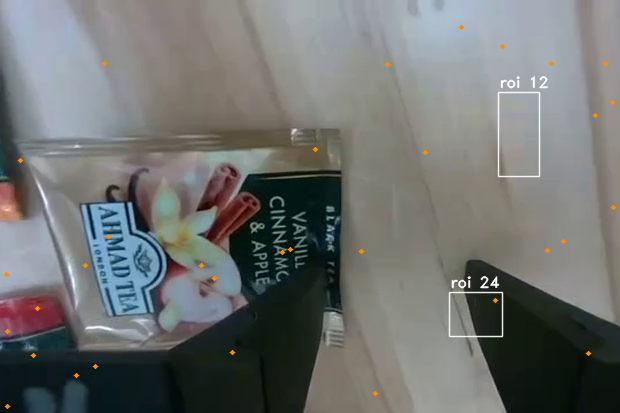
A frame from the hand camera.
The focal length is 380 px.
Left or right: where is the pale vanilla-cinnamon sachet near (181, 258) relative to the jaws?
Looks like left.
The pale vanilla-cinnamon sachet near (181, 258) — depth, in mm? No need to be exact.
I'd say 101 mm.
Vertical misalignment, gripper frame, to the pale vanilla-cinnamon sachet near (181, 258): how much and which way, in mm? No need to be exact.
Offset is 7 mm up.
